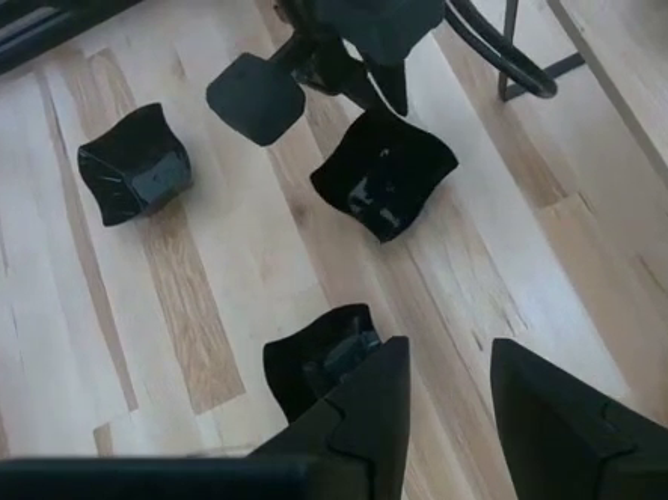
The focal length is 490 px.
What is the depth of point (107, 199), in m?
0.398
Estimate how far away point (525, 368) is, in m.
0.087
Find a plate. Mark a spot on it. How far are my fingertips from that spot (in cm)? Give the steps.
Where the fingertips would meet: at (455, 360), depth ≈ 10.9 cm
Plate: at (317, 359), depth ≈ 36.3 cm
Forward = object depth - fingertip depth = 36.3 - 10.9 = 25.4 cm
Right of the fingertips ≈ -7.8 cm
Down from the fingertips ≈ 4.2 cm
Total distance = sqrt(forward^2 + right^2 + down^2) = sqrt(25.4^2 + (-7.8)^2 + 4.2^2) = 26.9 cm
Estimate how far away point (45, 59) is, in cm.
48.4
